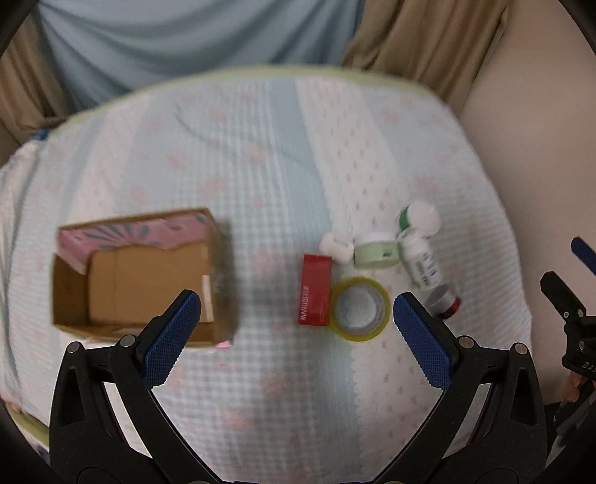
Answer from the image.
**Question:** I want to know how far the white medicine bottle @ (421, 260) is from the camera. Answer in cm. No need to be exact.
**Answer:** 34 cm

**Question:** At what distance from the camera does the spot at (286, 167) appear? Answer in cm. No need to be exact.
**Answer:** 42 cm

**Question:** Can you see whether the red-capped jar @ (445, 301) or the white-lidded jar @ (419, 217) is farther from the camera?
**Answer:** the white-lidded jar

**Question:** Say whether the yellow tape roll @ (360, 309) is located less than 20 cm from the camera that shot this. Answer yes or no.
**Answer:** no

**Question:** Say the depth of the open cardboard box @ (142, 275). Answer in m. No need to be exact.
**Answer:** 0.31 m

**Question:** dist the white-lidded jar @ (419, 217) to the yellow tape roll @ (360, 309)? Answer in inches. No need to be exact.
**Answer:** 7 in

